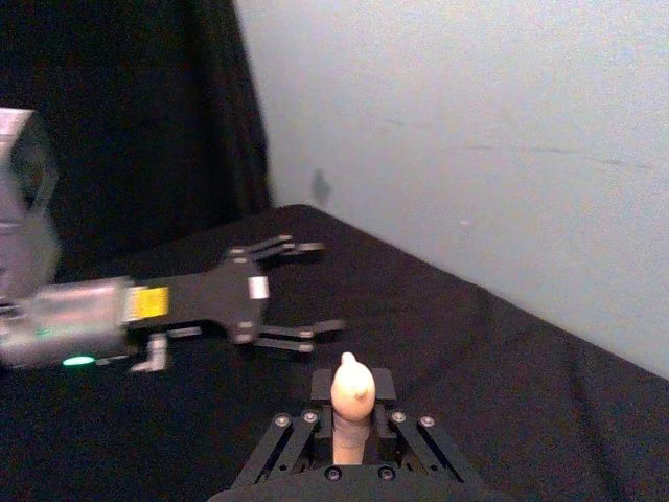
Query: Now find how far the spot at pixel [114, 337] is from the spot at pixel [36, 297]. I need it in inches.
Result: 2.2 inches
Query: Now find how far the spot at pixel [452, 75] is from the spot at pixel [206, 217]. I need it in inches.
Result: 25.4 inches
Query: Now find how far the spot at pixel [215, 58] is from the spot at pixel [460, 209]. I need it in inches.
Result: 22.9 inches
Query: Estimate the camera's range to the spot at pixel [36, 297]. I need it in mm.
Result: 266 millimetres
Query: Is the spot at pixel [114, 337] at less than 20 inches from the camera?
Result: Yes
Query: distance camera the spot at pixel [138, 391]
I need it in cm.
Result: 40.4 centimetres
